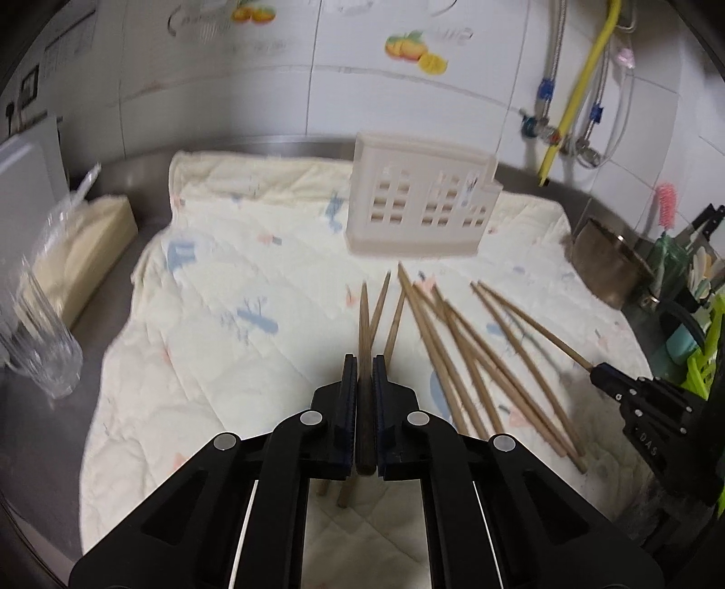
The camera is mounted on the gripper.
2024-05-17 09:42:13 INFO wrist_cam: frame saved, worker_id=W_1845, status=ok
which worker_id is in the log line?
W_1845
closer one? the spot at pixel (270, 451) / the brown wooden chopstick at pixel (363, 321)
spot at pixel (270, 451)
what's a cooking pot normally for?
heating and cooking food
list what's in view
wooden sticks, quilted mat, plastic basket, metal pot, clear glass, hoses, tiled wall, black grippers
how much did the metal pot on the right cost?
Can't tell the pot's price from a photo.
